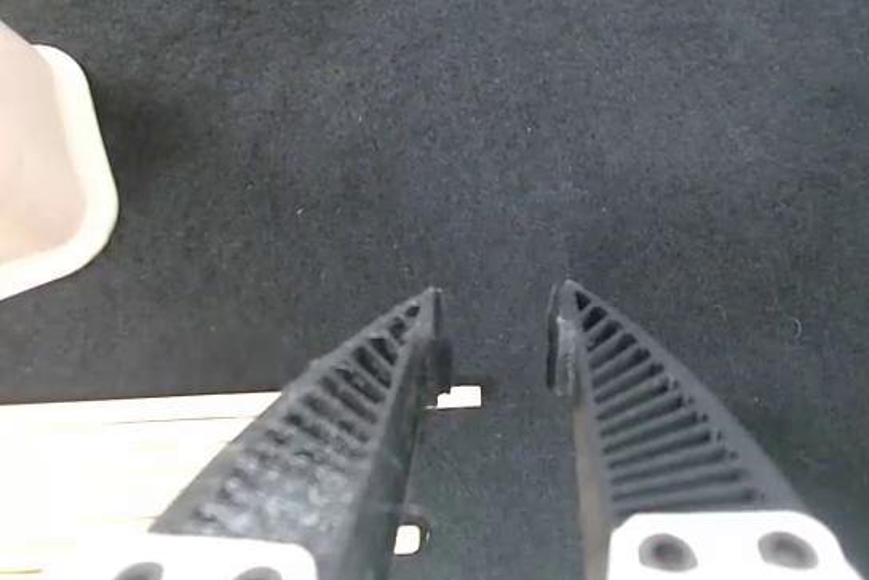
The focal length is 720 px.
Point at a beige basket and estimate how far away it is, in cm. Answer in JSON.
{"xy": [58, 194], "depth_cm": 18.1}
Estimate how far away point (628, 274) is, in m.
0.186
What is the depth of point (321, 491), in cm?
8.8
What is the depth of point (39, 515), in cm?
17.9
